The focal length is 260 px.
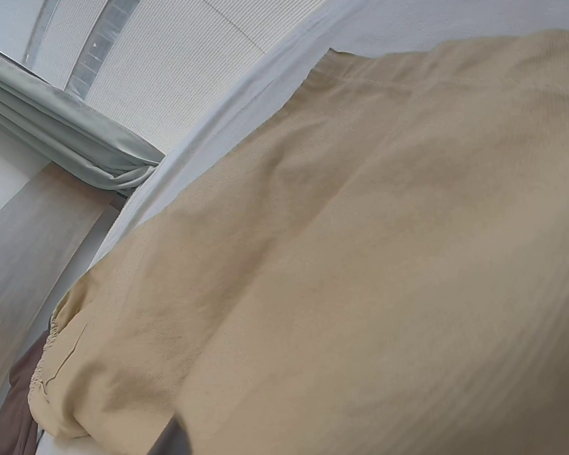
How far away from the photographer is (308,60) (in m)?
0.297

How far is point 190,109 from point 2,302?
1.123 m

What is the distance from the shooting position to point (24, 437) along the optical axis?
166 mm

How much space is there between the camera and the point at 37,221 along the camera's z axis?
77.1 centimetres

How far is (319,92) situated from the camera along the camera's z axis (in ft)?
0.510

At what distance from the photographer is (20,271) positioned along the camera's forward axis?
0.624 m

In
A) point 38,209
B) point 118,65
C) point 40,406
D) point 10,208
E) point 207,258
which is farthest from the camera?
point 118,65

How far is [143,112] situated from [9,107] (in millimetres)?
675

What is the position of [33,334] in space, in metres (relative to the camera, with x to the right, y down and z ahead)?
(-0.853, 0.356, 0.567)

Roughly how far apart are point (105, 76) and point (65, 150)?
404 mm

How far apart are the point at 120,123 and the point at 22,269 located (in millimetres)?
839

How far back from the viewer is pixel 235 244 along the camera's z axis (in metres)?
0.109

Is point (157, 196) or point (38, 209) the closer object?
point (157, 196)

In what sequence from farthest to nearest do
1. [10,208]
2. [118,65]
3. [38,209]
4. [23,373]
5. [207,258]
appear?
1. [118,65]
2. [38,209]
3. [10,208]
4. [23,373]
5. [207,258]

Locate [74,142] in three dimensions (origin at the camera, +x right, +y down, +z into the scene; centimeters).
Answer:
(-92.8, -44.1, 92.6)

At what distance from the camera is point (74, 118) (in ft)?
2.907

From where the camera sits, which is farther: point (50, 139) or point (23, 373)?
point (50, 139)

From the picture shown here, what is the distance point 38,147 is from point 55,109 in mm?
218

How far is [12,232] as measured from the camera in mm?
658

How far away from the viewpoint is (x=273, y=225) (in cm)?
11.1

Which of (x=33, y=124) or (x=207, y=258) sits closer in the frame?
(x=207, y=258)

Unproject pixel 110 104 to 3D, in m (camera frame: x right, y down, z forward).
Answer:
(-0.801, -0.647, 1.038)

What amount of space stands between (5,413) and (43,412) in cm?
35.1
